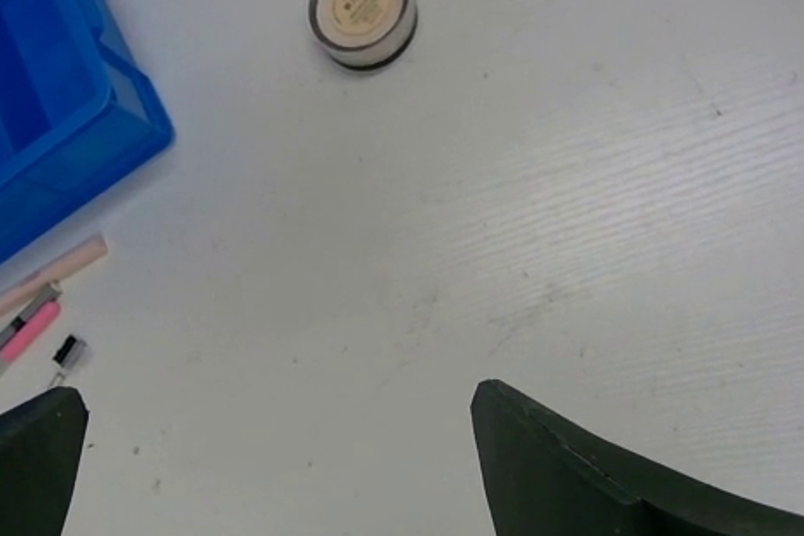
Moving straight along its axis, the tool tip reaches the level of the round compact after 12 in.
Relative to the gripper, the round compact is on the right.
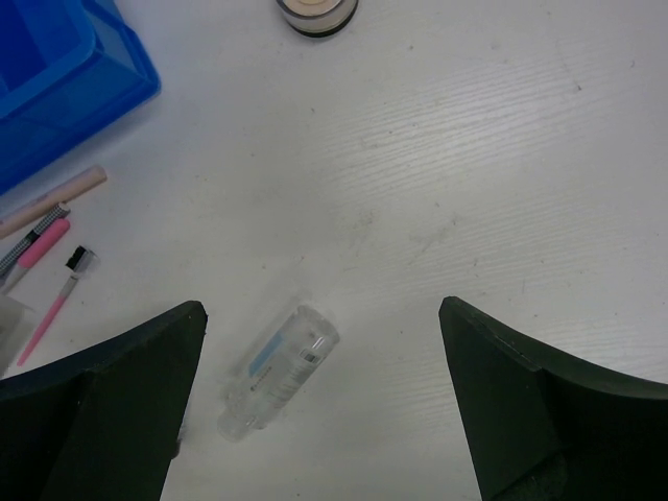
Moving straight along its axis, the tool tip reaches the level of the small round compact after 9 in.
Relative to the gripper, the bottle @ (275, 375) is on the left.
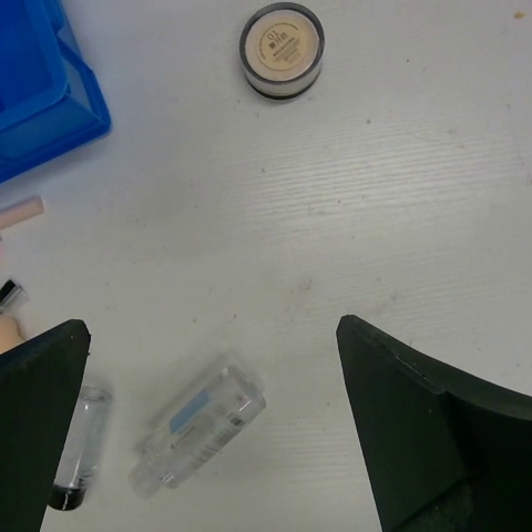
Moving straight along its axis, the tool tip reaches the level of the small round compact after 10 in.
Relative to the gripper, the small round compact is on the right.
